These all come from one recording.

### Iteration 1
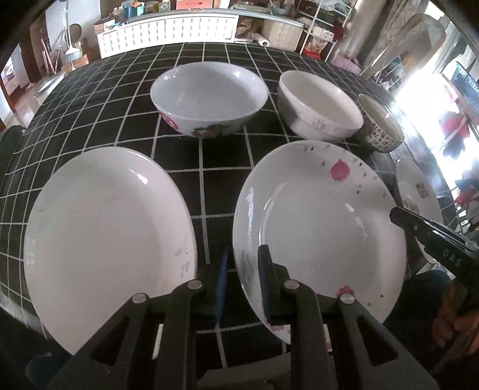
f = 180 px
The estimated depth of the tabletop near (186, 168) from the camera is 16.5 centimeters.

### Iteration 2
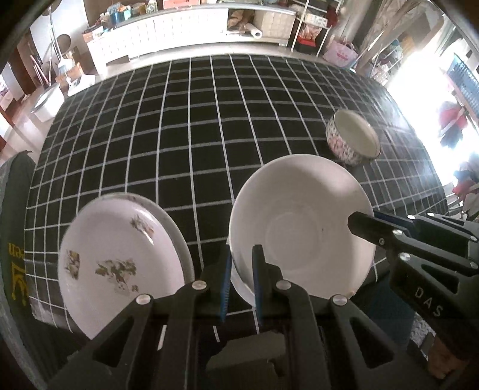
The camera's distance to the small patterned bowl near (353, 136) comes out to 26.9 centimeters.
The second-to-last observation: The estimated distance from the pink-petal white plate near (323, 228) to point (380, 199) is 8.1 centimeters.

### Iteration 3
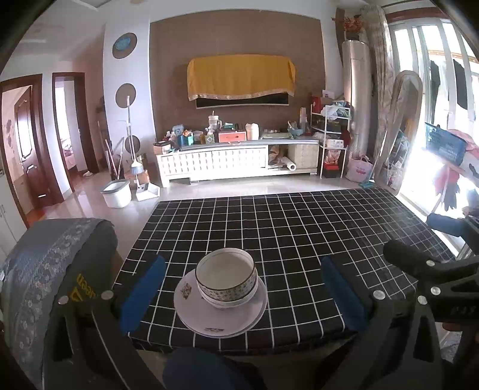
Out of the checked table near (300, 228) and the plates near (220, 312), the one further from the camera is the checked table.
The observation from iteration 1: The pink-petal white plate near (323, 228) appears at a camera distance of 15.8 centimeters.
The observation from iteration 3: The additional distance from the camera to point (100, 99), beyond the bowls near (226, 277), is 181.3 centimeters.
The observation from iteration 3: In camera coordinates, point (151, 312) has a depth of 30.5 centimeters.
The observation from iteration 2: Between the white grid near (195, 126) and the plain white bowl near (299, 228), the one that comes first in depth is the plain white bowl.
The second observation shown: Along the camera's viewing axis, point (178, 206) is 23.5 centimeters out.
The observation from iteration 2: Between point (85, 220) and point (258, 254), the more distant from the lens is point (85, 220).
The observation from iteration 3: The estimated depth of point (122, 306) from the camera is 6.2 centimeters.
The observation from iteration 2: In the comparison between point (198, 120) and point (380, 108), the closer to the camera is point (198, 120).
